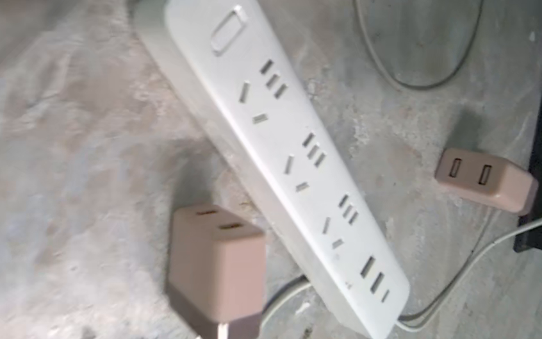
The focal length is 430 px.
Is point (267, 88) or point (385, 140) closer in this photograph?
point (267, 88)

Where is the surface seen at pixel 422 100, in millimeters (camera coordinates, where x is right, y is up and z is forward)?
(92, 43, 306)

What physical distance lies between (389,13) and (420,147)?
0.090 metres

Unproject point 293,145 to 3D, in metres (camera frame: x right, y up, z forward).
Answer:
(0.008, 0.011, 0.200)

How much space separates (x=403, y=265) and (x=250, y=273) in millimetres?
182

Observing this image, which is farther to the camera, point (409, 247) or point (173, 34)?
point (409, 247)

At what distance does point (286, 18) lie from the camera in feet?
0.710

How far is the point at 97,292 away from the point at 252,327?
0.218 feet

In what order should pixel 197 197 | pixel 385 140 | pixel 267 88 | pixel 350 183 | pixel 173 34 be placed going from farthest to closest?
pixel 385 140, pixel 350 183, pixel 197 197, pixel 267 88, pixel 173 34

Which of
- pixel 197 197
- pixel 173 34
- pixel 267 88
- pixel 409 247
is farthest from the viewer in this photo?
pixel 409 247

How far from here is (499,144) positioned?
1.265 ft

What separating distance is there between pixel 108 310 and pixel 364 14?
19.7 cm

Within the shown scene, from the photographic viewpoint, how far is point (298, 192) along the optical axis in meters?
0.208

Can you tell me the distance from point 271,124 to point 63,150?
3.42 inches

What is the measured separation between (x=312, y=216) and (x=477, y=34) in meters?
0.196

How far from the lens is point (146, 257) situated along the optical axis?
0.193 meters

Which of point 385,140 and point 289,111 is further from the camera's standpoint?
point 385,140

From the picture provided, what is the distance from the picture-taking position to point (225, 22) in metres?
0.162

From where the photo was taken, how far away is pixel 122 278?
0.187 metres

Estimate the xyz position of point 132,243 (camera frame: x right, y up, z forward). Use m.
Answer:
(-0.062, -0.031, 0.187)

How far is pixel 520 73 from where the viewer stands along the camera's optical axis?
384 mm

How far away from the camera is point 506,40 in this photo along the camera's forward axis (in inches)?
14.13

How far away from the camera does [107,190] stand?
6.78 inches
